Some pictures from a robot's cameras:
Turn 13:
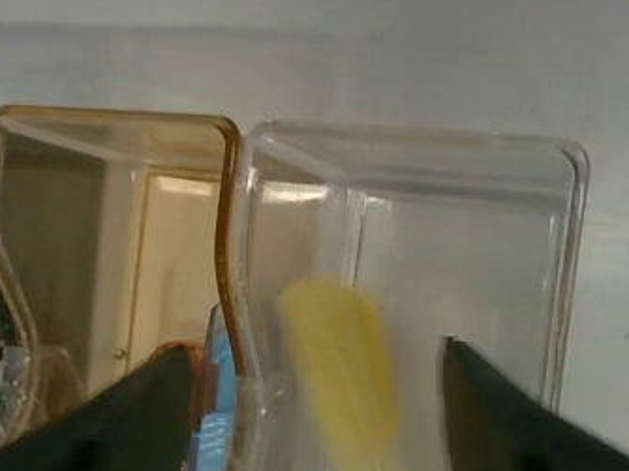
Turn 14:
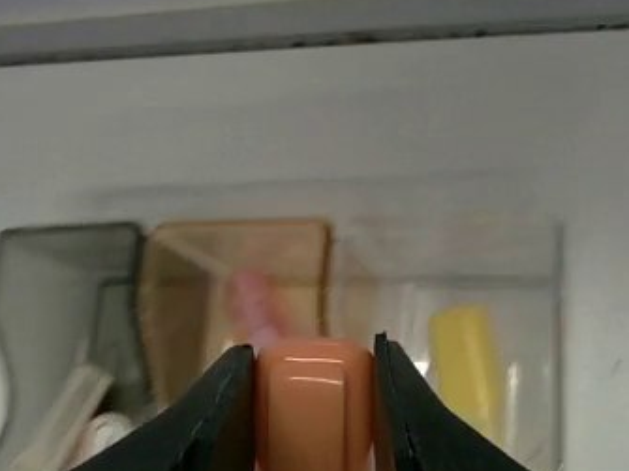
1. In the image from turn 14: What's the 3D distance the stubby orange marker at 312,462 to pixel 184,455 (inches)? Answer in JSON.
{"answer_in": 1.9}
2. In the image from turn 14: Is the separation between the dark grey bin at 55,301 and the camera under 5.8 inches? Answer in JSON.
{"answer": false}
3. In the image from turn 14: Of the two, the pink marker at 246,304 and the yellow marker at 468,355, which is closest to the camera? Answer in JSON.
{"answer": "yellow marker"}
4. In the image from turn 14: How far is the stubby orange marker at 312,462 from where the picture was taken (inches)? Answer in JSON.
{"answer_in": 5.2}
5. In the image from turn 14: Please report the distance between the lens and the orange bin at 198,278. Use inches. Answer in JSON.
{"answer_in": 12.8}
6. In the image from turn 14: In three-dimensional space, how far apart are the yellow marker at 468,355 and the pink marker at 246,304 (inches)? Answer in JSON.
{"answer_in": 4.0}
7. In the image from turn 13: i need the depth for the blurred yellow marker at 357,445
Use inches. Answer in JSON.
{"answer_in": 8.9}
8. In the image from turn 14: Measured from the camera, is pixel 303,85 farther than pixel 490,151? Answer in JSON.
{"answer": true}
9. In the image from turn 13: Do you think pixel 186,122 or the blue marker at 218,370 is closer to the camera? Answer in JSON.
{"answer": "pixel 186,122"}
